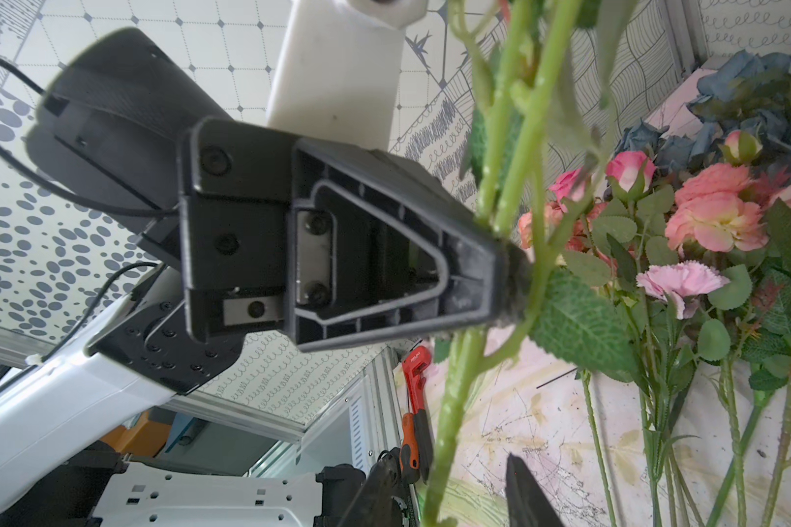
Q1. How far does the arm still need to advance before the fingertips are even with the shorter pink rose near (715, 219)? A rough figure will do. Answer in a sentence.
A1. The remaining forward travel before the fingers are even with the shorter pink rose near (715, 219) is 24 centimeters.

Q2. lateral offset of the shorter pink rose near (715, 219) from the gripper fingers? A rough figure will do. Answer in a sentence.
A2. The side offset from the fingertips to the shorter pink rose near (715, 219) works out to 25 centimeters to the right.

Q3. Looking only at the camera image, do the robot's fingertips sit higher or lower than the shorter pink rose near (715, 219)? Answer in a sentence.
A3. The robot's fingertips are lower in the camera image.

